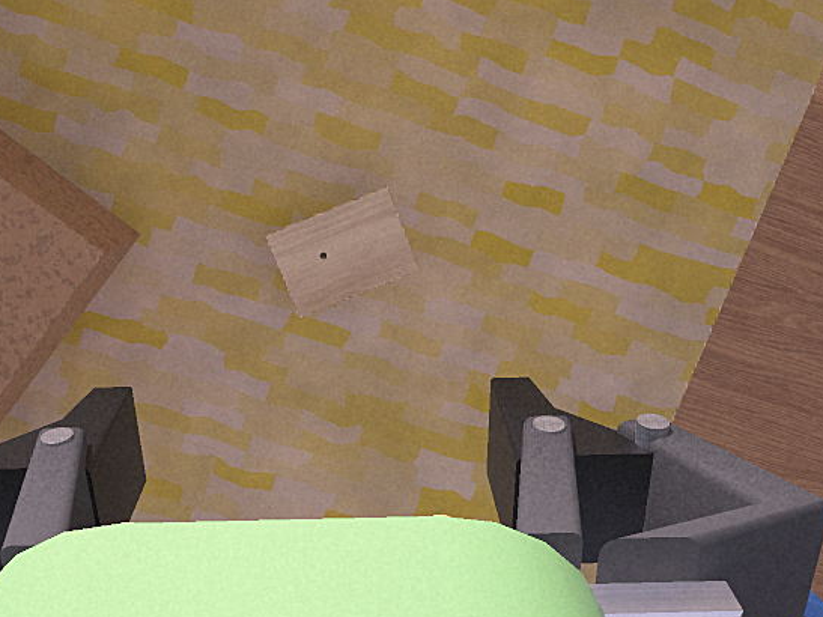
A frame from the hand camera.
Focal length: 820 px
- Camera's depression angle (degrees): 77
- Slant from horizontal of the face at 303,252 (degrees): 0
